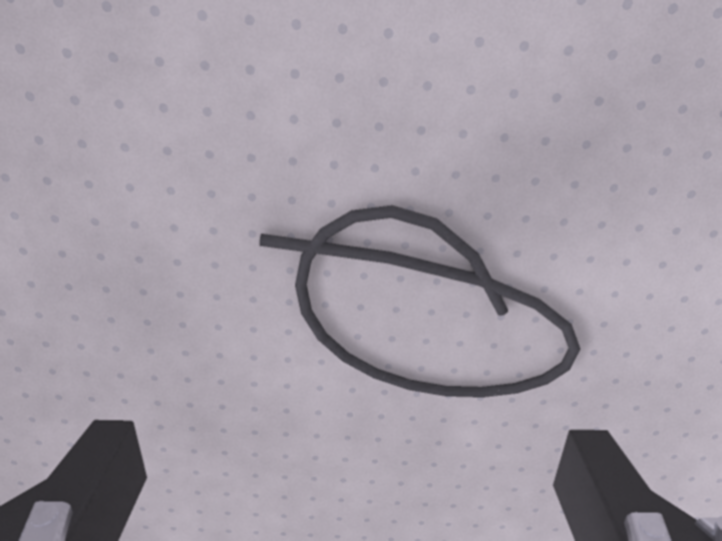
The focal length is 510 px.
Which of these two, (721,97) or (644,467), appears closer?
(721,97)

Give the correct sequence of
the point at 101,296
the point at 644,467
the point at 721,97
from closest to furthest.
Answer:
the point at 721,97 → the point at 101,296 → the point at 644,467

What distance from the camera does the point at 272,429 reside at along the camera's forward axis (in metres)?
0.209

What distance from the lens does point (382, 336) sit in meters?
0.188

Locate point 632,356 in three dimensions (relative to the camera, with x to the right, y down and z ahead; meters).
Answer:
(0.103, 0.033, 0.193)

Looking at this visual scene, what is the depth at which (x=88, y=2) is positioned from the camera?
137 mm

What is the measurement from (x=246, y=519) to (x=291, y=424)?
0.208 feet

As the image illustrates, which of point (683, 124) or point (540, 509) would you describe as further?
point (540, 509)

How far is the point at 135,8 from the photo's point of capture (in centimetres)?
13.7

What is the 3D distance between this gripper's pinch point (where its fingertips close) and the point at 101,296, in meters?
0.109

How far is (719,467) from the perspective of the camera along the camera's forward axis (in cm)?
22.1

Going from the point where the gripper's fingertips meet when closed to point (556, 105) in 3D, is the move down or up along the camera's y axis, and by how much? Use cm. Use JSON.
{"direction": "up", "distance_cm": 9.5}

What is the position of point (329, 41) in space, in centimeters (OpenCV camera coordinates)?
(-0.9, -6.4, 14.2)

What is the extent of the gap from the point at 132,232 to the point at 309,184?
61mm

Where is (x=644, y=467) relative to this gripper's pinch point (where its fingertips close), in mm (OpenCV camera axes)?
(125, 39, 94)

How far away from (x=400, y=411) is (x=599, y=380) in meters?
0.078

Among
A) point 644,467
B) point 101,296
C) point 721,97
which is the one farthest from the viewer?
point 644,467

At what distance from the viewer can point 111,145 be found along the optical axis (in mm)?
155

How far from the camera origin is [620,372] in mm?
196

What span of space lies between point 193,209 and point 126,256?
1.18 inches

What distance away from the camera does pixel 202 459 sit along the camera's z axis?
0.216m

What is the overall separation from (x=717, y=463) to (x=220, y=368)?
0.214 m

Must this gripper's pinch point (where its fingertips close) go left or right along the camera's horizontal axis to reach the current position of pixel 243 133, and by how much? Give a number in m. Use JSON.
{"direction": "left", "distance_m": 0.033}

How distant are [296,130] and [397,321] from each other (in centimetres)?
7.6

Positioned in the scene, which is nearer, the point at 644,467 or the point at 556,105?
the point at 556,105

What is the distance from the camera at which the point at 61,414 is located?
20.4 cm

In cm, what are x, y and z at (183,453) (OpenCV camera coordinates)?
(-7.5, 7.7, 21.4)
